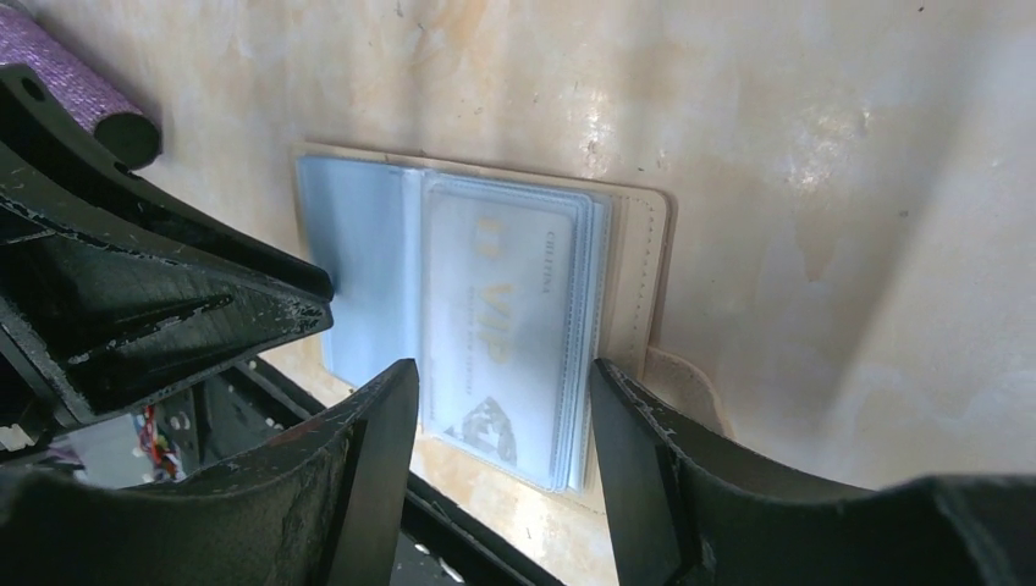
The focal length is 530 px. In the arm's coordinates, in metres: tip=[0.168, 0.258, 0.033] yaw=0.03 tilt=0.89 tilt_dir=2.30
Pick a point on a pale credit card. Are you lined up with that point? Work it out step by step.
Pale credit card: pixel (497, 244)
Going straight down, the gripper lands at: (537, 354)
Gap right in the picture ≈ -0.014 m
Gap up in the picture ≈ 0.032 m
Picture right, in the arm's axes = (cos(yaw), sin(yaw)) = (cos(0.03), sin(0.03)) = (1.000, 0.030)
Picture up, in the arm's axes = (-sin(yaw), cos(yaw)) = (-0.030, 1.000)
Move = gap right × picture right + gap up × picture up = -0.014 × (1.000, 0.030) + 0.032 × (-0.030, 1.000) = (-0.015, 0.032) m
Target = tip + move = (0.168, 0.258) + (-0.015, 0.032) = (0.153, 0.290) m
Distance to move = √((-0.015)² + 0.032²) = 0.035 m
Lined up (within 0.02 m)? 0.035 ≥ 0.02, so no
